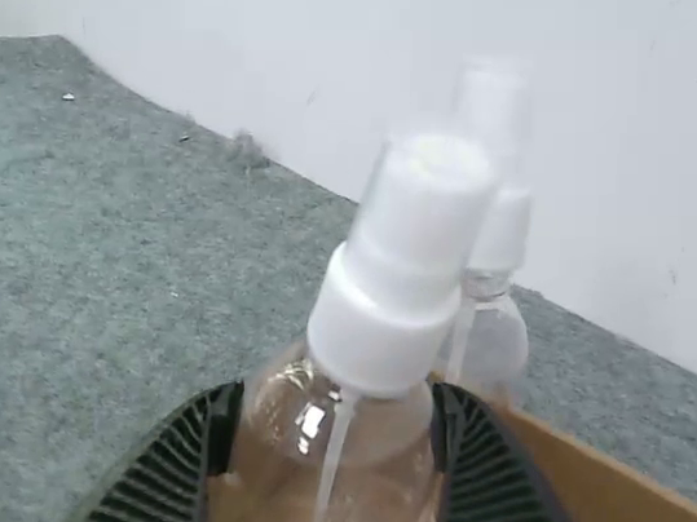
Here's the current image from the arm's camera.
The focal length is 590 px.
| nearest to cam (the spot at (626, 0)|the spot at (145, 159)) | the spot at (626, 0) |
| the spot at (671, 195) depth (from camera) | 11.5 inches |
| depth to the spot at (642, 376) | 12.2 inches |
| the spot at (479, 416) camera range | 4.4 inches |
| less depth (the spot at (212, 66) vs the spot at (34, 331)) | the spot at (34, 331) |
| distance the spot at (642, 376) to the spot at (479, 416) | 9.4 inches |
